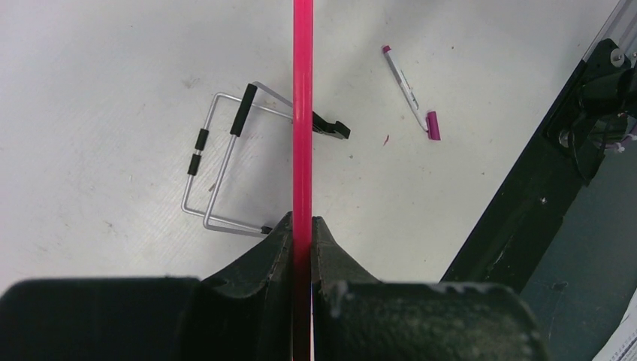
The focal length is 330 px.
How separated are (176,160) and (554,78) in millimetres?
580

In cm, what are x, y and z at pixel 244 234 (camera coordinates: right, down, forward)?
(-9.2, 6.4, 41.7)

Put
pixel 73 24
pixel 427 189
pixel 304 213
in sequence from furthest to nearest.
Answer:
pixel 427 189, pixel 73 24, pixel 304 213

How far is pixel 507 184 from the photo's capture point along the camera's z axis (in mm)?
500

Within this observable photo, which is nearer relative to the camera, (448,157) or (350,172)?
(350,172)

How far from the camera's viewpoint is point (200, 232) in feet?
1.328

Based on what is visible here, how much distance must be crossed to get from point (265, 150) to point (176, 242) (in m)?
0.158

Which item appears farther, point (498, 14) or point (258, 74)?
point (498, 14)

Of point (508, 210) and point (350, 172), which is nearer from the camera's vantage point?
point (350, 172)

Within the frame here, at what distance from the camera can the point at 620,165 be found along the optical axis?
55.0 cm

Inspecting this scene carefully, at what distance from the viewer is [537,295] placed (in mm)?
524

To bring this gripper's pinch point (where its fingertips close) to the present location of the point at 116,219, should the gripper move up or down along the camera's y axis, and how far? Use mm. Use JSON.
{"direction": "down", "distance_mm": 25}

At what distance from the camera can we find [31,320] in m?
0.031

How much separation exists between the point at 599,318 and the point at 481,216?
305 millimetres

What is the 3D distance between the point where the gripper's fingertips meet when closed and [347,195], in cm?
30.0

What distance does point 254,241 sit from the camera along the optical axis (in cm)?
42.0

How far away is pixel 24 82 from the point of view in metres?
0.356

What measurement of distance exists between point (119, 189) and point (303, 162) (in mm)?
360

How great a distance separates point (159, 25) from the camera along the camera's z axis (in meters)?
0.382

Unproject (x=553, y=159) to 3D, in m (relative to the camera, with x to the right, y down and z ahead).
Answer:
(0.379, -0.041, 0.516)

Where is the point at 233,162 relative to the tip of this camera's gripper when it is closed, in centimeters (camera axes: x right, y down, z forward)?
(-10.0, -4.5, 26.0)

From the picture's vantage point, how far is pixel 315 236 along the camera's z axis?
112 millimetres

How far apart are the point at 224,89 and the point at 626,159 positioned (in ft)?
2.190

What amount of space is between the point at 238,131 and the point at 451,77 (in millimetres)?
314

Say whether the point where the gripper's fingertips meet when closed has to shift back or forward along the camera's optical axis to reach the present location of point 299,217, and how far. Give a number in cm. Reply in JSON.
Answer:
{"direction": "back", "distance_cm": 4.1}

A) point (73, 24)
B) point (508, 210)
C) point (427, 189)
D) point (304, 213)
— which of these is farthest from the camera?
point (508, 210)

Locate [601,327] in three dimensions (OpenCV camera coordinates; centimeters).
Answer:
(49.3, 24.7, 55.7)
